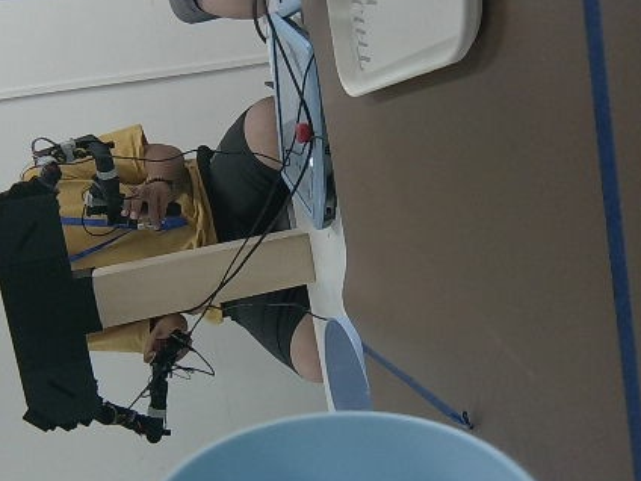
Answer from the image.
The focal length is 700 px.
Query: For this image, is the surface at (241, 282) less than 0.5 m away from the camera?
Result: nope
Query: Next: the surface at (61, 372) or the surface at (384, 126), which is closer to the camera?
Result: the surface at (384, 126)
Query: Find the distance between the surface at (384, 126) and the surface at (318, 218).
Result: 0.561 m
